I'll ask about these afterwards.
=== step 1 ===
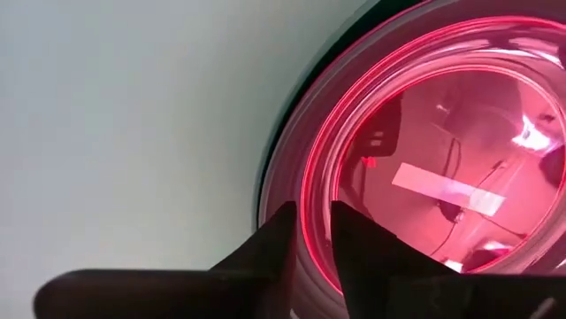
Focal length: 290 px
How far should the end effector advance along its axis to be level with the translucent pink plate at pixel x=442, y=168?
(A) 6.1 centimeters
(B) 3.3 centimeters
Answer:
B
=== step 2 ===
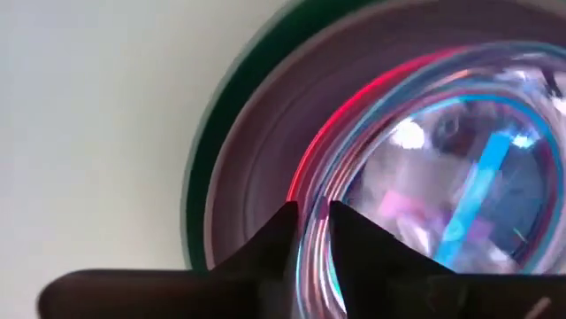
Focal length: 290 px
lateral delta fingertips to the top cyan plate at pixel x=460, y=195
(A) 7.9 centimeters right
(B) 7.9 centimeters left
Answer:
A
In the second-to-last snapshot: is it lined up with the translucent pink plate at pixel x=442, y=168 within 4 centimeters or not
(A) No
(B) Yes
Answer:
A
